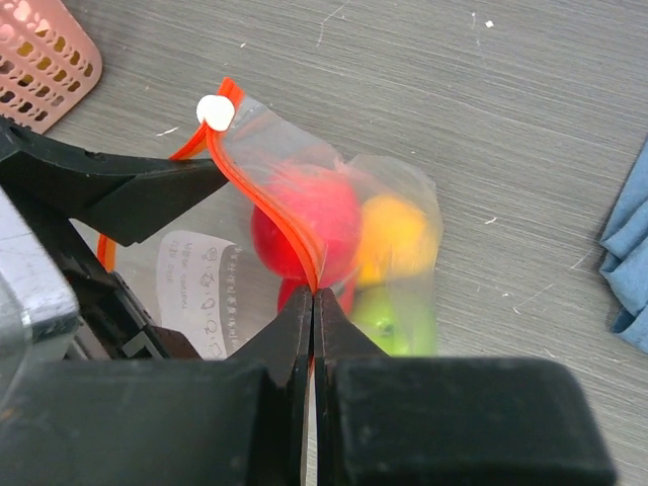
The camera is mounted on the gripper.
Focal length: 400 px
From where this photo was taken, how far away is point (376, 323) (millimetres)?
360 millimetres
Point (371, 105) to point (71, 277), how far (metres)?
0.348 metres
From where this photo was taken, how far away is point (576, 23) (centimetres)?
41.0 centimetres
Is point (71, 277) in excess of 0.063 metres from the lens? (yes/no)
yes
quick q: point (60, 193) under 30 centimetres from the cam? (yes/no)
yes
